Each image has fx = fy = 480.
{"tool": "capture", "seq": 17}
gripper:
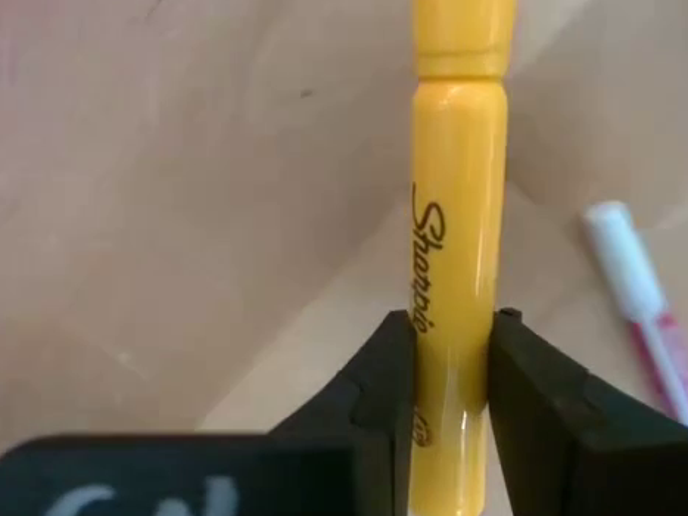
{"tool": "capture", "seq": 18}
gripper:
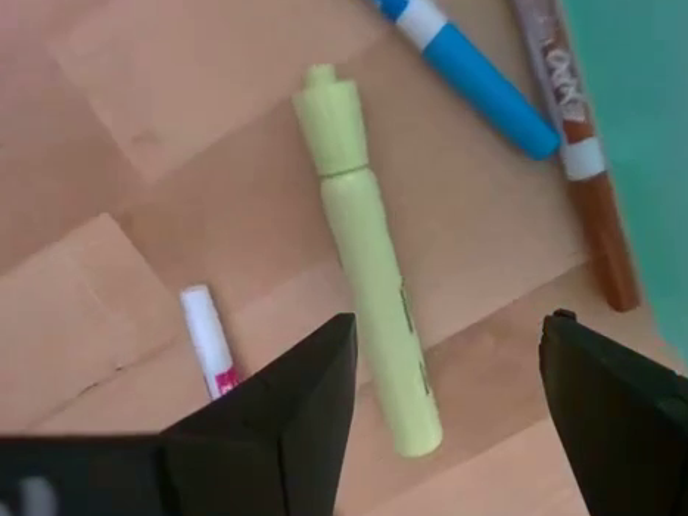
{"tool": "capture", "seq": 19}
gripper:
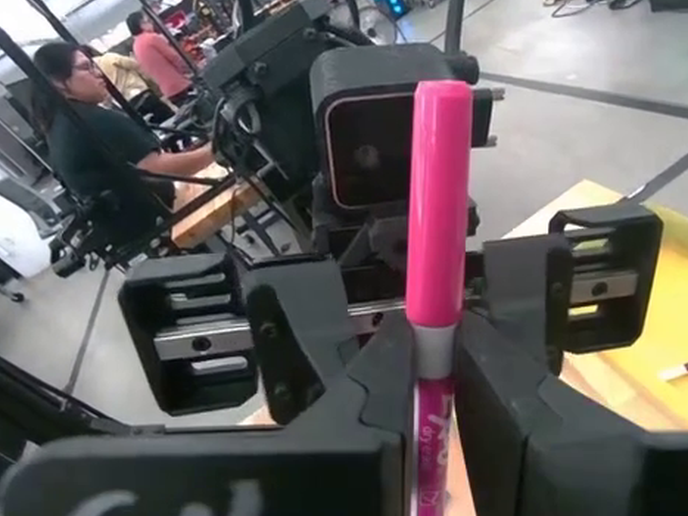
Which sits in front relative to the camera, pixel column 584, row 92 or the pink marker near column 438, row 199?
the pink marker near column 438, row 199
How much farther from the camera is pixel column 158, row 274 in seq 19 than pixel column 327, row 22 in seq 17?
6.7 centimeters
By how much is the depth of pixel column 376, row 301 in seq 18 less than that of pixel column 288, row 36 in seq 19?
7.7 centimeters
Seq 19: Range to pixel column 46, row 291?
roughly 450.8 centimeters
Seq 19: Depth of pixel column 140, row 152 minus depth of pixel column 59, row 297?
roughly -243.3 centimeters
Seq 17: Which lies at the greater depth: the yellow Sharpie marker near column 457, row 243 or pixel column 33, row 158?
pixel column 33, row 158
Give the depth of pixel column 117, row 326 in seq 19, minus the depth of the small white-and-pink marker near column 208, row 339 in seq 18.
313.9 centimeters
